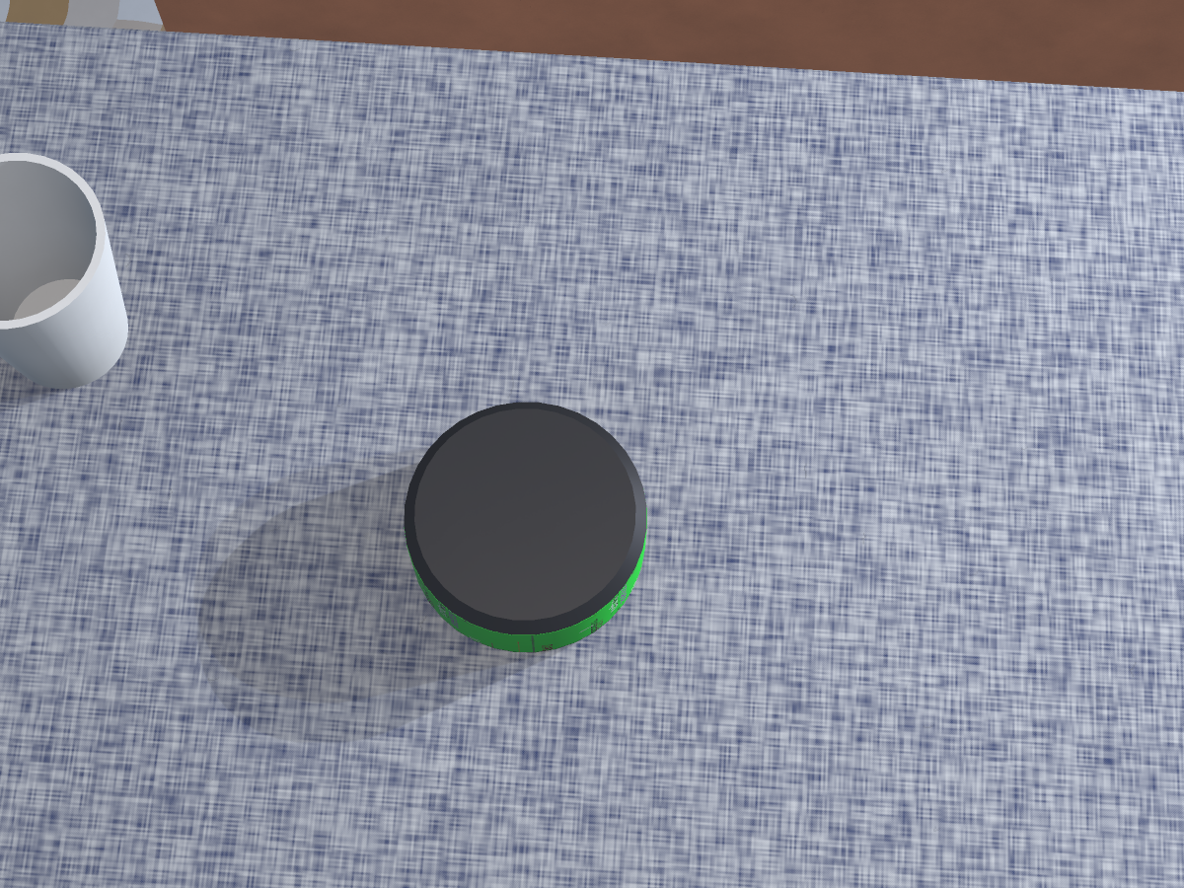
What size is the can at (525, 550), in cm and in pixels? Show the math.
True size: about 8.7 cm
Edges: (525, 403), (525, 651)
Size in pixels = 651 - 403 = 248 px
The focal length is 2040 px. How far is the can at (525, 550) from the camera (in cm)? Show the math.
Depth = focal length * true size / size in pixels = 2040 * 8.7 / 248 = 71.6 cm
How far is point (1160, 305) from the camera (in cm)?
77.3
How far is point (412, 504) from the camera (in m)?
0.711
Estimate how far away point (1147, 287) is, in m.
0.775
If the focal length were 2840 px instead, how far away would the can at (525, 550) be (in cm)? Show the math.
Depth = focal length * true size / size in pixels = 2840 * 8.7 / 248 = 99.6 cm
